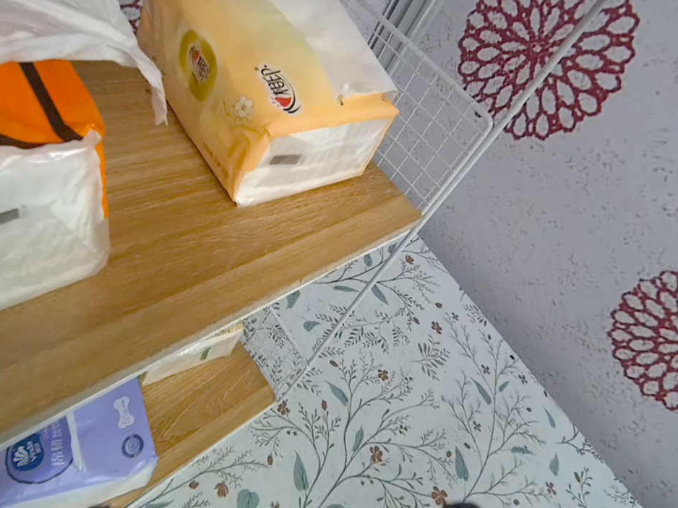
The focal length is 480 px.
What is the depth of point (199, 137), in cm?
24.8
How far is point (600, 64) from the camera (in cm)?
56.3
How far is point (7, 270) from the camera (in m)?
0.155
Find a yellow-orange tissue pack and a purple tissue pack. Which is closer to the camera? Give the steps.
Yellow-orange tissue pack: pixel (277, 83), depth ≈ 22.4 cm
Purple tissue pack: pixel (89, 456), depth ≈ 32.0 cm
Depths: 22.4 < 32.0
Closer: yellow-orange tissue pack
